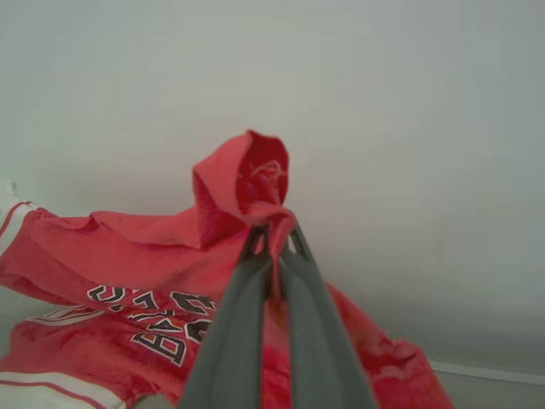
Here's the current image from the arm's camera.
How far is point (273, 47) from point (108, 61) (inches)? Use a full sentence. In the real scene, point (273, 47) and point (108, 61) are separated by 6.0 in, point to point.
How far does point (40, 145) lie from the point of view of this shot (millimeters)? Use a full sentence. Point (40, 145) appears at a camera distance of 333 mm.
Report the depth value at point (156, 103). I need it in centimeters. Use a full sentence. From the lens, point (156, 103) is about 25.6 cm away.
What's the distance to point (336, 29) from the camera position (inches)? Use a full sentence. In camera coordinates, point (336, 29) has a depth of 7.7 in.
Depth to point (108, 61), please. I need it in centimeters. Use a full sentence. Point (108, 61) appears at a camera distance of 24.0 cm.
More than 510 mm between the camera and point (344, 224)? no
